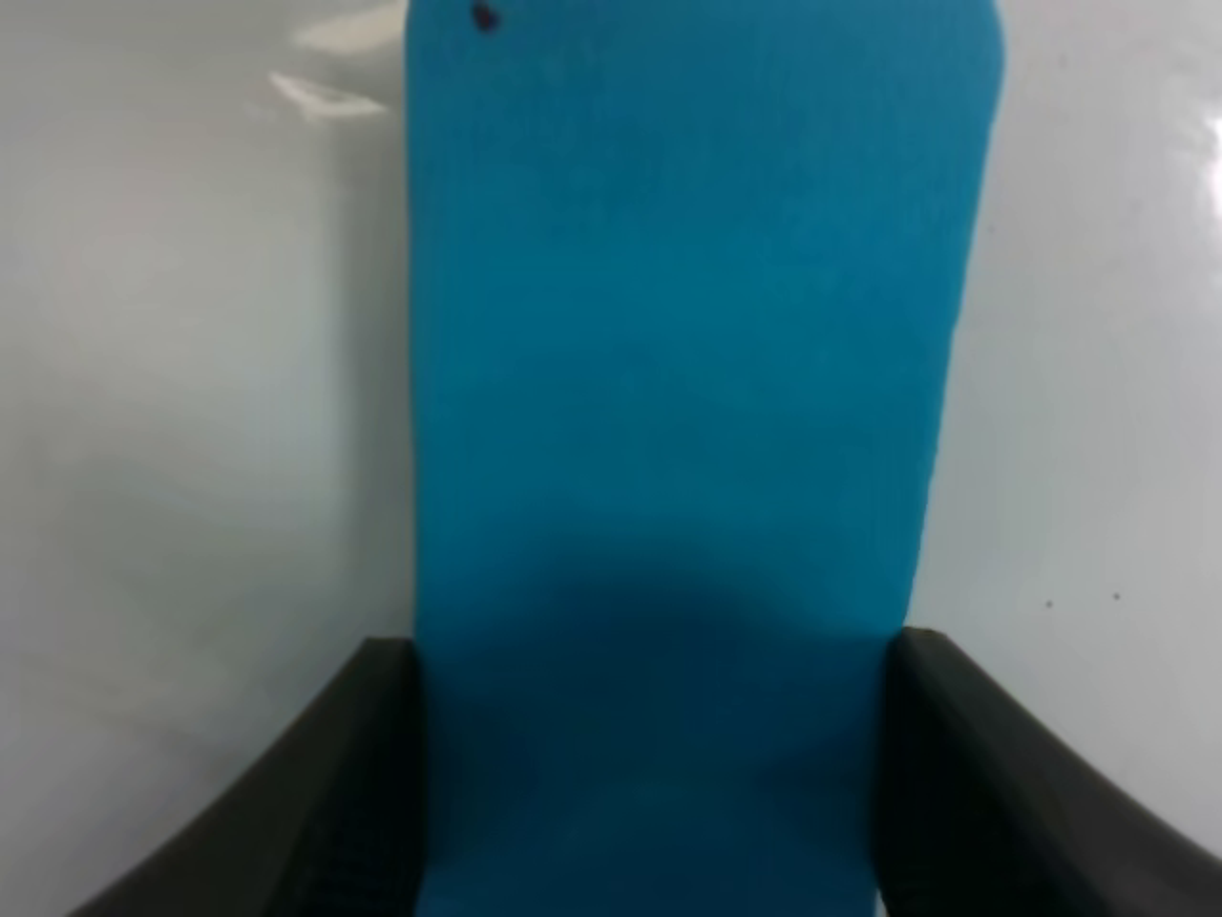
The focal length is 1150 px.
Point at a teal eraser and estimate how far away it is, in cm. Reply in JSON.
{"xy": [695, 384], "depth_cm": 10.3}
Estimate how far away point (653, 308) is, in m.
0.102
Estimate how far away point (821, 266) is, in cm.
10.1
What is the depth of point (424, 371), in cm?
10.3
